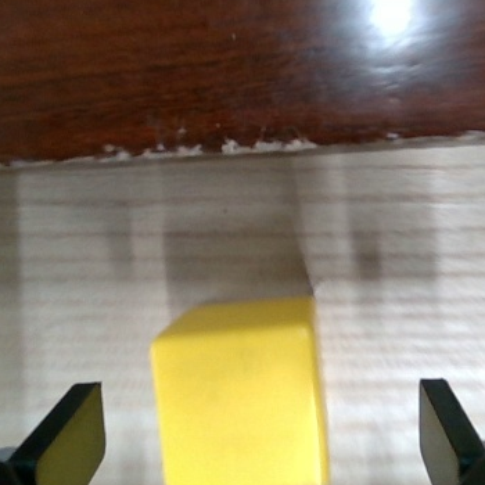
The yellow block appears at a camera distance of 14.7 cm.
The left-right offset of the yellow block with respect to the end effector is 0.5 cm to the left.
